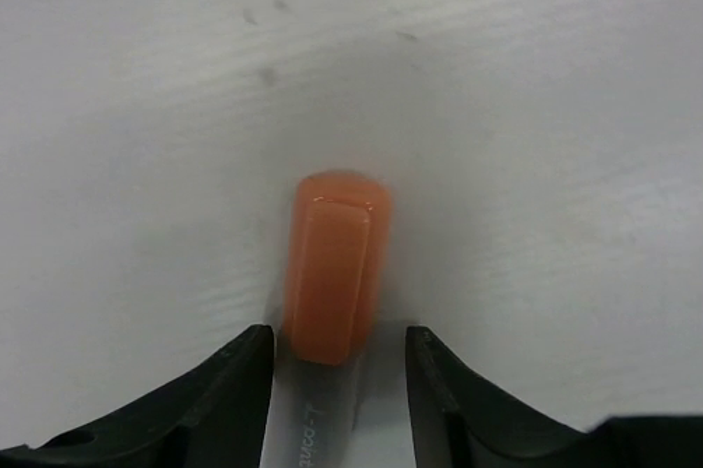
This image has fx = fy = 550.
The axial distance from the jaws to the orange marker seen at column 341, row 208 is 1 cm.
